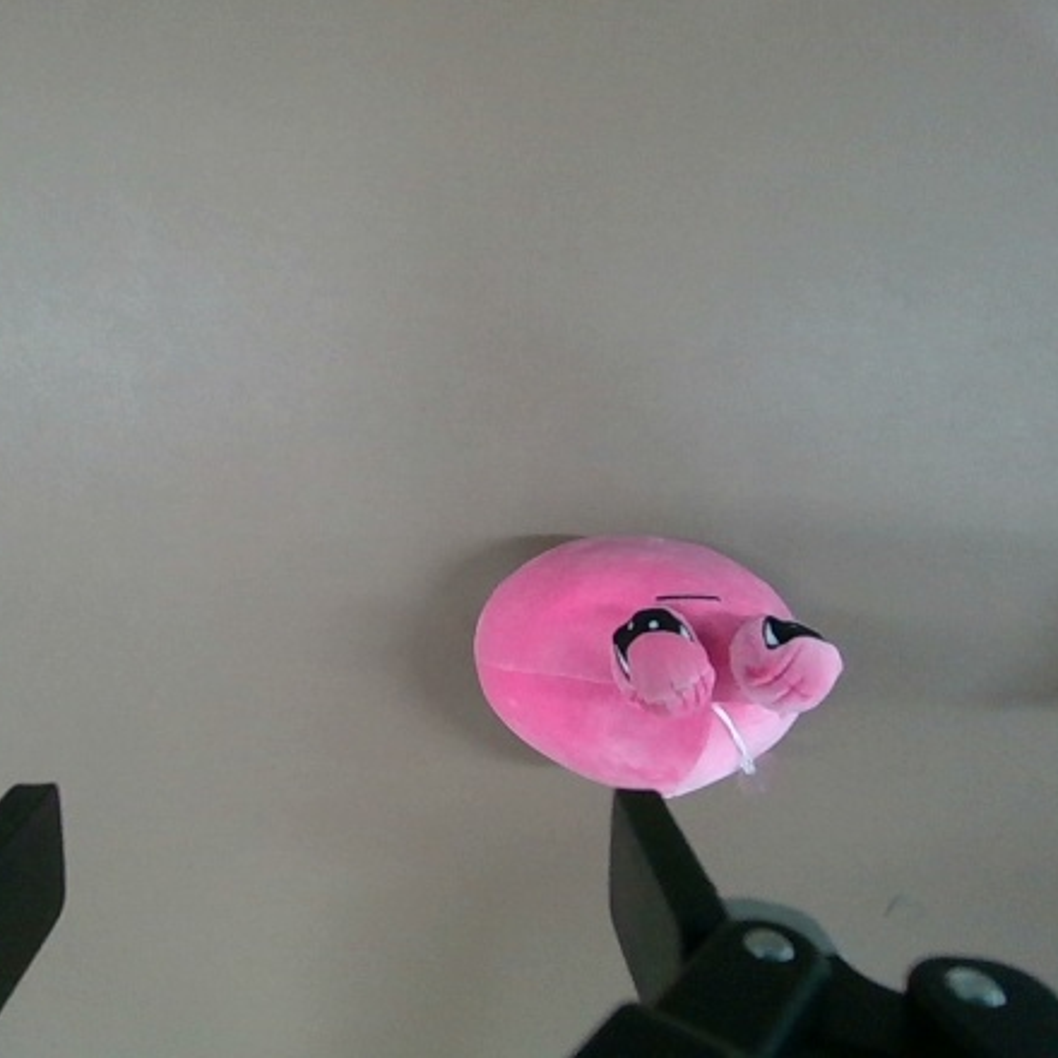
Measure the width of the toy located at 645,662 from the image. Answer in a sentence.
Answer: I'd put it at 6.5 inches.
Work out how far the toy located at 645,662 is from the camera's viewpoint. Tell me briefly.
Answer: Maybe 17.4 inches.
